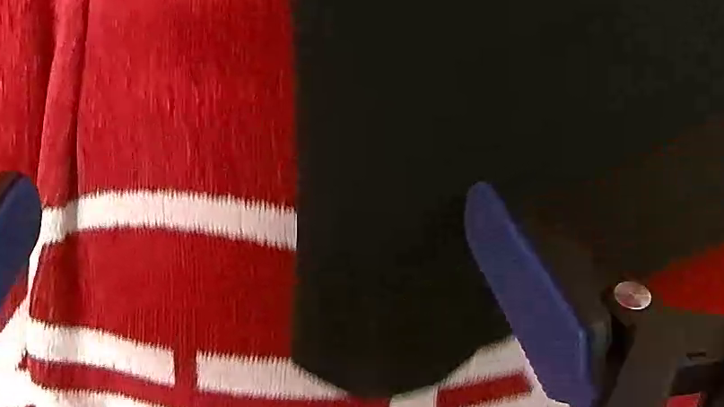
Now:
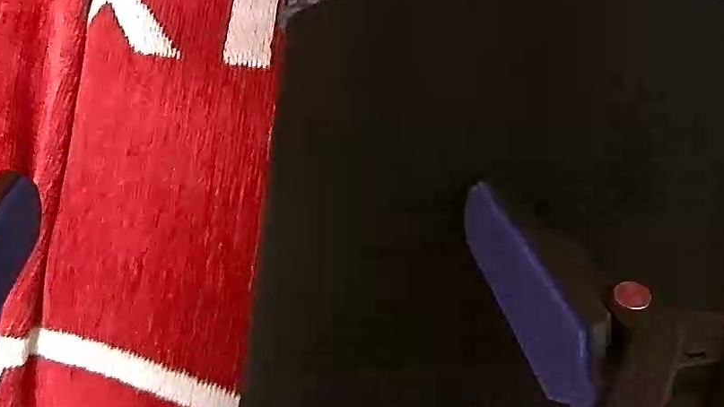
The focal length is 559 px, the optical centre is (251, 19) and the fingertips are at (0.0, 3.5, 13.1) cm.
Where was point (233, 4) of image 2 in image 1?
out of view
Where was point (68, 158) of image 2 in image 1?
[89, 15]
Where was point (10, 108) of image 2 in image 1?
out of view
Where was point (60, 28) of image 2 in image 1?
out of view
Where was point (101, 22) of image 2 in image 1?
out of view
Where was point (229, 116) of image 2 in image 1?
out of view
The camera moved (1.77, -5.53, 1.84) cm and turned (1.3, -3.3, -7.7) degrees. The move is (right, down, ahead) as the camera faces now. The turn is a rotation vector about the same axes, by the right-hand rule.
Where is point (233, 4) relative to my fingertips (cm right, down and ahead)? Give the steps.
Match in image 1: out of view, so can't triangulate
Depth by eye ≈ 19.3 cm
Right of the camera = (x - centre x) · depth / focal length = (233 - 251) · 19.3 / 559 = -0.6 cm
Down from the camera = (y - centre y) · depth / focal length = (4 - 19) · 19.3 / 559 = -0.5 cm
Offset = (right, down, depth) - fingertips = (-0.6, -0.5, 19.3) - (0.0, 3.5, 13.1) = (-0.6, -4.0, 6.2) cm
Would closing now pinch that exact spot? no
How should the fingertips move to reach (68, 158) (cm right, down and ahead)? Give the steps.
Match in image 1: (89, 15)
Lens distortion: small
Without the rotation = (89, 15) rotated by (-1.3, 3.3, 7.7) degrees = (124, 8)
Shift in y = 8 - 158 = -150 px
Pixels from centre = 8 - 19 = -11 px
Depth = (focal length · move down - pixels from centre · move ahead) / shift = (559 · (-5.53) - (-11) · 1.84) / (-150) = (-3091.27 - (-20.24)) / (-150) = -3071.03 / (-150) = 20.5 cm
Right of the camera ≈ -7.1 cm
Down from the camera ≈ 5.4 cm
Offset = (right, down, depth) - fingertips = (-7.1, 5.4, 20.5) - (0.0, 3.5, 13.1) = (-7.1, 1.9, 7.4) cm
Would closing now pinch that exact spot? no
